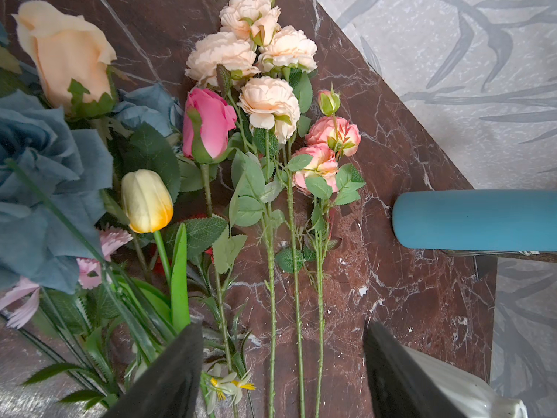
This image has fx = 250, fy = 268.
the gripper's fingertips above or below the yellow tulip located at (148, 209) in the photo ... below
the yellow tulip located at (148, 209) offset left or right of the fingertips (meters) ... 0.096 left
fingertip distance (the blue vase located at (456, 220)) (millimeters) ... 384
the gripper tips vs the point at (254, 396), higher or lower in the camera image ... higher
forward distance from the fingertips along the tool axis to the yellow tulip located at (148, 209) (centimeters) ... 9.2
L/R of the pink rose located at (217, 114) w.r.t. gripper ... left
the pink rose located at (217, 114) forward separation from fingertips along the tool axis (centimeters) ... 15.1
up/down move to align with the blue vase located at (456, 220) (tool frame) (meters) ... 0.113 down
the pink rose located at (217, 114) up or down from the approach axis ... up
